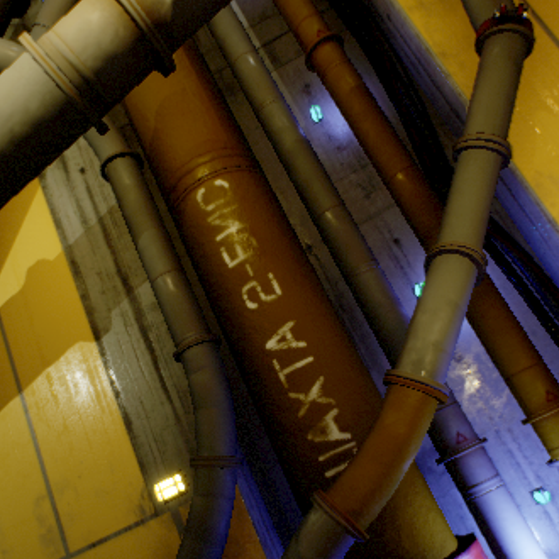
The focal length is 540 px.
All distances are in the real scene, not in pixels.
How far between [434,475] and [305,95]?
3.09m

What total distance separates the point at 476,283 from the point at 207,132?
2.05 m

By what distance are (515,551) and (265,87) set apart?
3.48m

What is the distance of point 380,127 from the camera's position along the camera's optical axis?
12.7 ft

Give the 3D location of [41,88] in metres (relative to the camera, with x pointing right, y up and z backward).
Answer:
(-1.29, 1.01, -2.99)

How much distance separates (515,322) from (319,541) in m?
1.79

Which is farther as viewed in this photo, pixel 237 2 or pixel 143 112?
pixel 237 2

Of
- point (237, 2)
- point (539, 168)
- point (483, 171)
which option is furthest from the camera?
point (237, 2)

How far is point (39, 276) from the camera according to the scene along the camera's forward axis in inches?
159

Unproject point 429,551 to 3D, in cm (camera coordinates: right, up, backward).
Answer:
(78, -143, -273)

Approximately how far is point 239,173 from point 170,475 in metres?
2.04

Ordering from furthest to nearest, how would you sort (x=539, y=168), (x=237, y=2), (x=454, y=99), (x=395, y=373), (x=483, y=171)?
(x=237, y=2)
(x=454, y=99)
(x=539, y=168)
(x=483, y=171)
(x=395, y=373)

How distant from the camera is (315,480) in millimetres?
2932

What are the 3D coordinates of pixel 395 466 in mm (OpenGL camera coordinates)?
(541, -889, -2493)

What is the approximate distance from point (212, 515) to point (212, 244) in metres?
1.67

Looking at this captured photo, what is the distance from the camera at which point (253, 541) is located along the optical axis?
3099 mm

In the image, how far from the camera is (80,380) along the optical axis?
3682 millimetres

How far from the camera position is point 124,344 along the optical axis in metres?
3.70

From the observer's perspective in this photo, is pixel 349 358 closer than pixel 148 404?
Yes

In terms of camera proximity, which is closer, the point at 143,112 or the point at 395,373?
the point at 395,373

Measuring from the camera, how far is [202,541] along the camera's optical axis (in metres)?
2.88

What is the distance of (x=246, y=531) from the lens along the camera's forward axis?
313 cm

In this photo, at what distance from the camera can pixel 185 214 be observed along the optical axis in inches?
147
